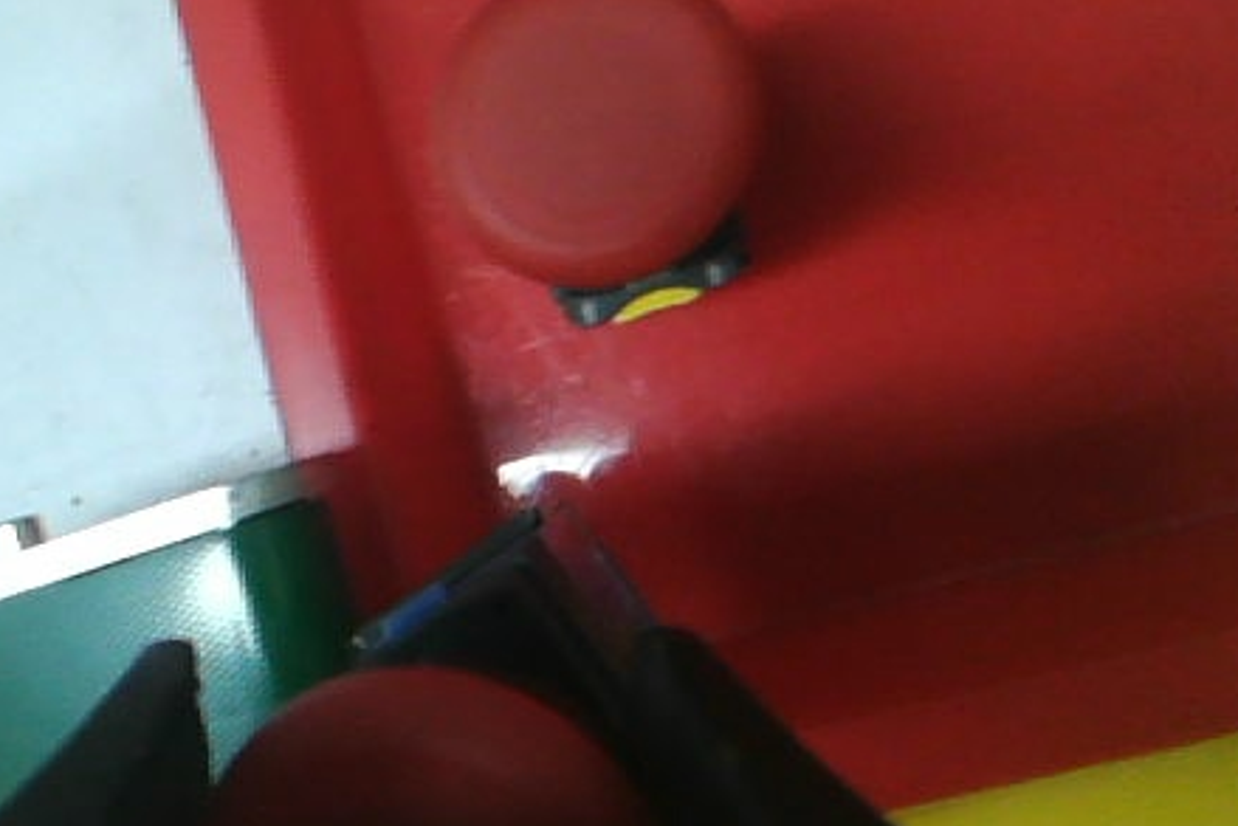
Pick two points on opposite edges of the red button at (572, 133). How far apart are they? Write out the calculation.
Real size: about 3.7 cm
Endpoints: (454, 193), (746, 47)
Size in pixels = sqrt((746 - 454)^2 + (193 - 47)^2) = 326 px
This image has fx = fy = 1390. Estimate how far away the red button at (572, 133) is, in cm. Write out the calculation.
Depth = focal length * real size / size in pixels = 1390 * 3.7 / 326 = 15.8 cm
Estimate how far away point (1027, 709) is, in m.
0.19
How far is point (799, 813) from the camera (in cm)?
8.4
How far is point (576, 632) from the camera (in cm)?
11.4
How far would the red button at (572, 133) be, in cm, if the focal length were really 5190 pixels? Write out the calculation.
Depth = focal length * real size / size in pixels = 5190 * 3.7 / 326 = 58.9 cm
